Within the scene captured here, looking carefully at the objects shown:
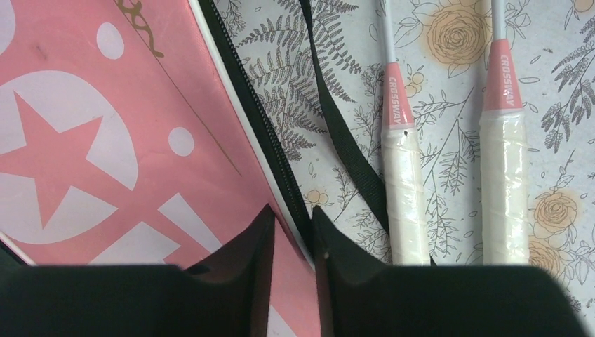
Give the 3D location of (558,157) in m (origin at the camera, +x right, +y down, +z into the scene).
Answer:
(0.180, -0.010, 0.207)

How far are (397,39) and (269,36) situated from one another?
3.74 inches

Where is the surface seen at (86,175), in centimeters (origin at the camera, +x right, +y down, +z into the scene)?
(-12.6, 0.2, 17.7)

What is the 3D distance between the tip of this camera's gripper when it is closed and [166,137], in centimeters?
8.5

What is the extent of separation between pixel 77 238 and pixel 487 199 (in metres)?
0.27

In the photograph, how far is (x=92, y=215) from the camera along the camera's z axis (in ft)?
0.60

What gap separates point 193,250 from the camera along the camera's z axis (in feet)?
0.62

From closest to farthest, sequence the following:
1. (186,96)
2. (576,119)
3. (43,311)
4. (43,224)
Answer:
(43,311) → (186,96) → (43,224) → (576,119)

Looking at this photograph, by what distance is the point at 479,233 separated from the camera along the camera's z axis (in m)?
0.22

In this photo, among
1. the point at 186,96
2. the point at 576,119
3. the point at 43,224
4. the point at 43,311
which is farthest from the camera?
the point at 576,119

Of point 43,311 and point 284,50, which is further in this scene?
point 284,50

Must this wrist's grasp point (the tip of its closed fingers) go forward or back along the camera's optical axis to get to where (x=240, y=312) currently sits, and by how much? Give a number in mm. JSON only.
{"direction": "back", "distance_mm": 97}

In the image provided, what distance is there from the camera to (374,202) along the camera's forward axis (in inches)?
9.06

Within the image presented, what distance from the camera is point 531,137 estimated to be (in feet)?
0.68

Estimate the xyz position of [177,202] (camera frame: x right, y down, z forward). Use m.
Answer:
(-0.073, 0.019, 0.182)

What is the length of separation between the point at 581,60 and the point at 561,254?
0.13 m

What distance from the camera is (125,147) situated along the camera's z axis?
0.17 metres

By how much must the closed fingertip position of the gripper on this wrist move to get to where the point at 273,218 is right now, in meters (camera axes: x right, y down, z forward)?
(-0.008, 0.001, -0.023)

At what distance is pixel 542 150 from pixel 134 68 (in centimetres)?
26.6

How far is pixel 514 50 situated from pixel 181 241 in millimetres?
256

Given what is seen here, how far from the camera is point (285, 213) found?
126 millimetres

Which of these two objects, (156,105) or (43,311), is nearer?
(43,311)

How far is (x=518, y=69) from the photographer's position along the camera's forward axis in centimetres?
20.5

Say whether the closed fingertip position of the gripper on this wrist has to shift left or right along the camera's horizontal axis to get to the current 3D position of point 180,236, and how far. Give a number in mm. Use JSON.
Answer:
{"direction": "left", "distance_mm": 72}

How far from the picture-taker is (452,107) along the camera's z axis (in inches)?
8.45

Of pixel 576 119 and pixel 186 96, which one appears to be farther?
pixel 576 119

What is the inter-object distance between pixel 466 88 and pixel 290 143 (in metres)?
0.13
